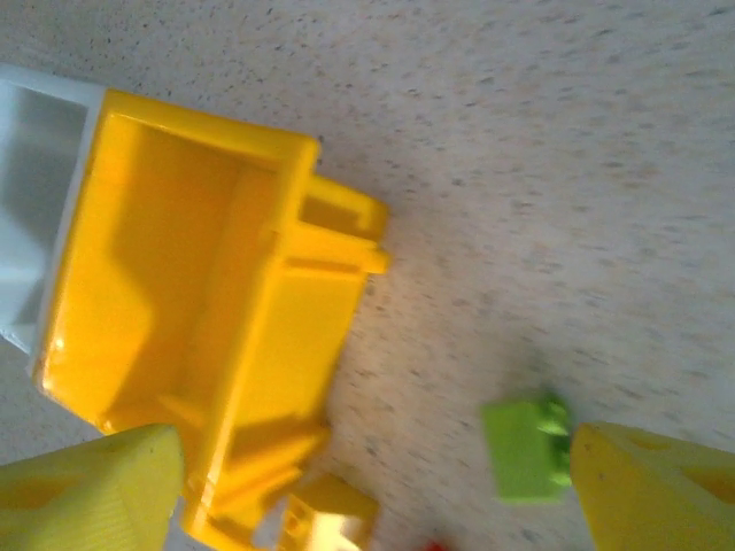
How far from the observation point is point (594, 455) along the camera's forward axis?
0.278 feet

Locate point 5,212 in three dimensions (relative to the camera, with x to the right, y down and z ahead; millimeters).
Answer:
(-232, -43, 284)

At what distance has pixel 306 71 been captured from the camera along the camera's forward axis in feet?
0.79

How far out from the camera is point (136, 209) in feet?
0.69

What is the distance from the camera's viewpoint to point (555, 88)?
174 mm

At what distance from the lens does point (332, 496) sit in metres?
0.20

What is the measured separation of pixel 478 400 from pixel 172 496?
0.12 meters

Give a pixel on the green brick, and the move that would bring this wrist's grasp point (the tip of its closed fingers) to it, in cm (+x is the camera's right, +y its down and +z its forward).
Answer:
[527, 449], offset (4.9, 1.9, 4.9)

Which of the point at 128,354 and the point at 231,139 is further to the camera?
the point at 128,354

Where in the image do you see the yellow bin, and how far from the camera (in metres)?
(208, 125), 0.160 metres

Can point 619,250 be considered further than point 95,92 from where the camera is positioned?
No

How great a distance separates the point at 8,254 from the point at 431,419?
0.29 metres

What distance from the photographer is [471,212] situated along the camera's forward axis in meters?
0.19

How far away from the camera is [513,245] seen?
0.18 m

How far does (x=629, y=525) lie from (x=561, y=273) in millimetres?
109

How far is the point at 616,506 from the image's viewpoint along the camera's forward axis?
0.08 m

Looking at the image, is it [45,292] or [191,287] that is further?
[191,287]

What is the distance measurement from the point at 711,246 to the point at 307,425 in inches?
6.82

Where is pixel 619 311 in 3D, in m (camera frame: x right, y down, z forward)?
(0.089, 0.011, 0.158)
